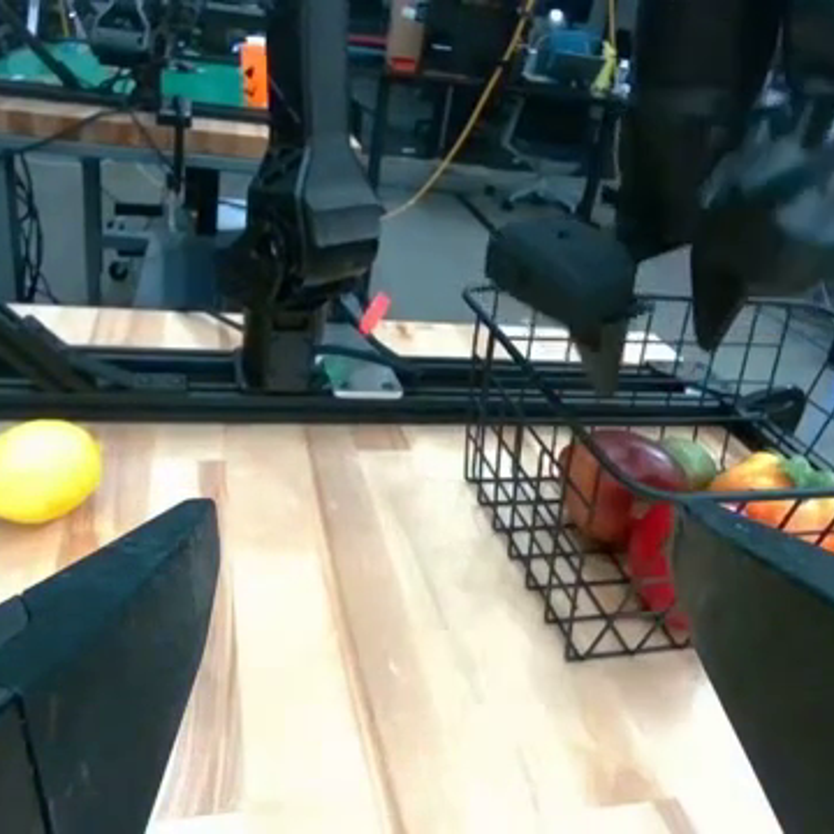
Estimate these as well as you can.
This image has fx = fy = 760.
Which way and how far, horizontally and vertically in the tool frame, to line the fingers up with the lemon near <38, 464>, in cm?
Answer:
left by 19.1 cm, then down by 10.3 cm
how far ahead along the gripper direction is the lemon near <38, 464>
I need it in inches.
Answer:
9.9 in
